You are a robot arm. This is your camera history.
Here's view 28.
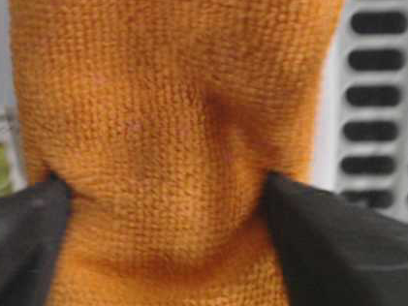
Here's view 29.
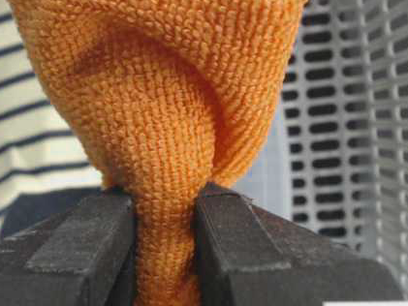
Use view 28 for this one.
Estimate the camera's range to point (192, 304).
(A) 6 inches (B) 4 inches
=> A
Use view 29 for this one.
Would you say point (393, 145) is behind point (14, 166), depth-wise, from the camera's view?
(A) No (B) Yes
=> B
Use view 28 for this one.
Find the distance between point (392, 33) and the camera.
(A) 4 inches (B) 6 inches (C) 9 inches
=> C
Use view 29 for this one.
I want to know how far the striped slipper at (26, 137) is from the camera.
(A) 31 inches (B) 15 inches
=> B
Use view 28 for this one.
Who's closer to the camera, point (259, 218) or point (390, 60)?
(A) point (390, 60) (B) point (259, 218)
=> B
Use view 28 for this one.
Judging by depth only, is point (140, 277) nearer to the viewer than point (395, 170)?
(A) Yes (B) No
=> A
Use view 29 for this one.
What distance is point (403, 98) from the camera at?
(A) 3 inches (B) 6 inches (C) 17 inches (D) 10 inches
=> C
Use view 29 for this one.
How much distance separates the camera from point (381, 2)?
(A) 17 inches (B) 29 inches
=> A
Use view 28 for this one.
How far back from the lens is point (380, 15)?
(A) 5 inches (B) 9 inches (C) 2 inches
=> B
